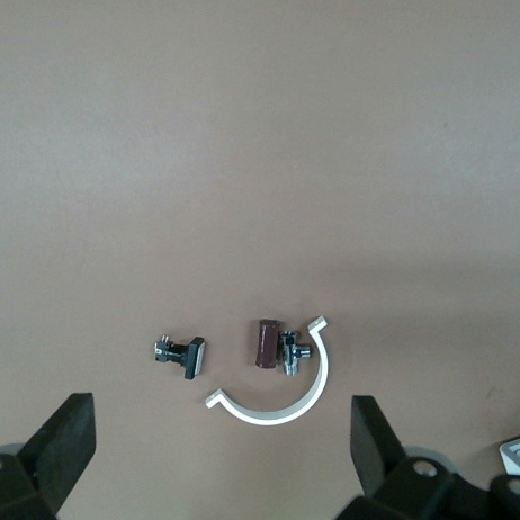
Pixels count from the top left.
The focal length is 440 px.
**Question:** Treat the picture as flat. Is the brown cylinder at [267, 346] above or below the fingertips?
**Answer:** The brown cylinder at [267, 346] appears above the fingertips in the picture.

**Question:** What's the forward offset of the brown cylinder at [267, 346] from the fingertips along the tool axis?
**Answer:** 40.7 cm more.

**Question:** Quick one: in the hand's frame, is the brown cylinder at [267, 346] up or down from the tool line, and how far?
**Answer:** You'd move 9.5 cm down.

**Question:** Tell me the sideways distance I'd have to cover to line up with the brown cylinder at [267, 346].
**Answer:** Close to 3.2 cm right.

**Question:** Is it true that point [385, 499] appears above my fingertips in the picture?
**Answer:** No.

